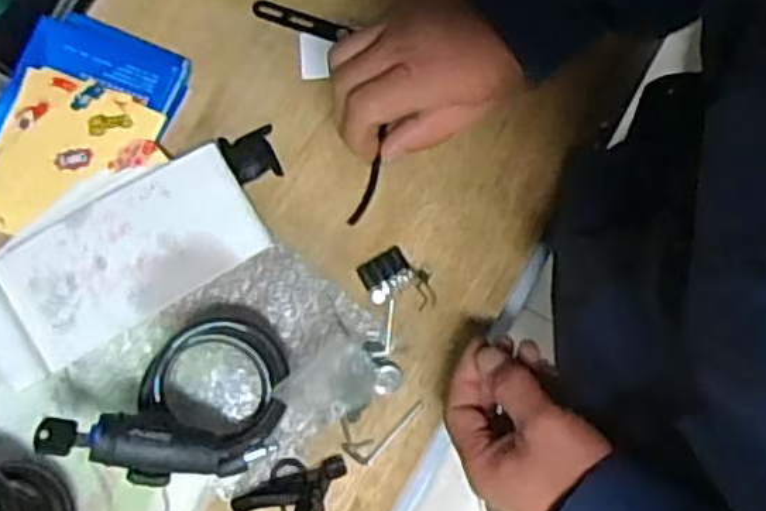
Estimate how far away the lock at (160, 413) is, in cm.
51.5
